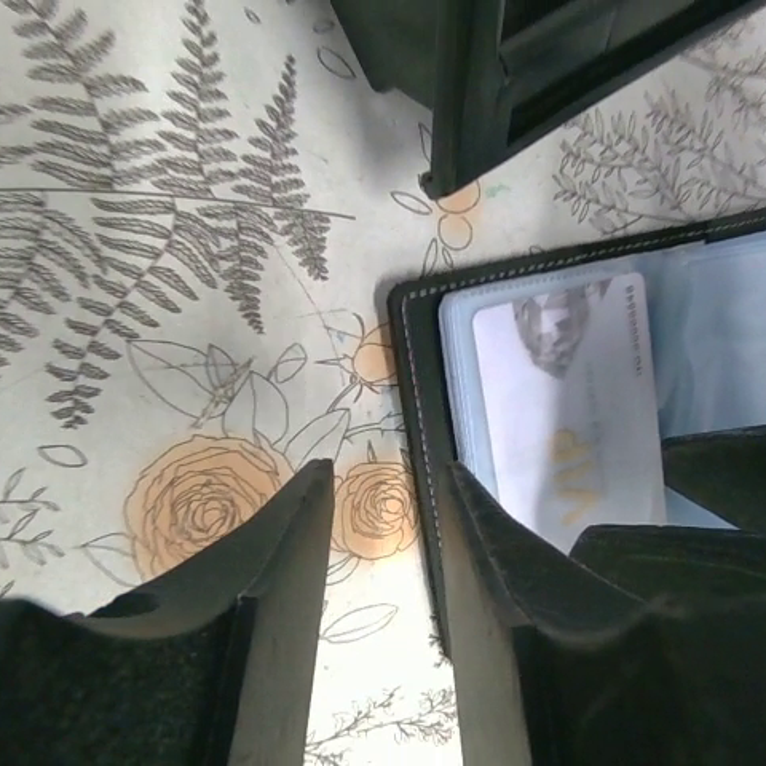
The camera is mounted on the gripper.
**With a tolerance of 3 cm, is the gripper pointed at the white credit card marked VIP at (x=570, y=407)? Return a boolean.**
false

